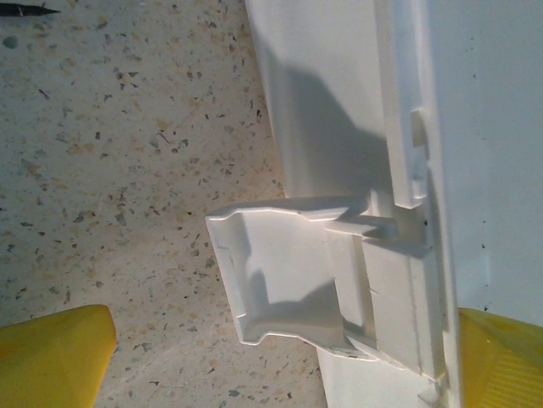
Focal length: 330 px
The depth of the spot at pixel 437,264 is 72 mm.
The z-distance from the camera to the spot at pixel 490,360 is 73 mm.
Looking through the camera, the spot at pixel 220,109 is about 119 mm away.
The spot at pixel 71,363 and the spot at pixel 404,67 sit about 97 mm from each other.
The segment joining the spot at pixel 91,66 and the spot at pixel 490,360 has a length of 132 mm.
